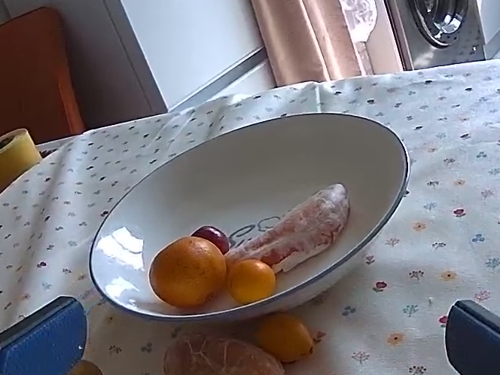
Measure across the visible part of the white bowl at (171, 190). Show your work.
Real size ≈ 19.9 cm
Opposite edges: (88, 269), (408, 177)
Size in pixels = sqrt((408 - 88)^2 + (269 - 177)^2) = 333 px
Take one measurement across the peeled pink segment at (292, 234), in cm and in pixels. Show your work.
Real size ≈ 3.0 cm
Opposite edges: (281, 217), (309, 259)
Size in pixels = sqrt((309 - 281)^2 + (259 - 217)^2) = 50 px
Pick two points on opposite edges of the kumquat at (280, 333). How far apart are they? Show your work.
Real size ≈ 2.9 cm
Opposite edges: (261, 321), (311, 353)
Size in pixels = sqrt((311 - 261)^2 + (353 - 321)^2) = 59 px
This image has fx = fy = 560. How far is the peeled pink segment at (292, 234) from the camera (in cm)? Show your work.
Depth = focal length * real size / size in pixels = 560 * 3.0 / 50 = 33.6 cm
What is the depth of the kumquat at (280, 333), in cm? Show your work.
Depth = focal length * real size / size in pixels = 560 * 2.9 / 59 = 27.5 cm
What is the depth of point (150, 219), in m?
0.395
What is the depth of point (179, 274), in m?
0.304
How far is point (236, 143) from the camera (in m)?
0.427
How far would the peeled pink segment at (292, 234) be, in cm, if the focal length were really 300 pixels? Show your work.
Depth = focal length * real size / size in pixels = 300 * 3.0 / 50 = 18.0 cm
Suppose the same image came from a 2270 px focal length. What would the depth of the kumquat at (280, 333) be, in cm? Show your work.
Depth = focal length * real size / size in pixels = 2270 * 2.9 / 59 = 111.6 cm
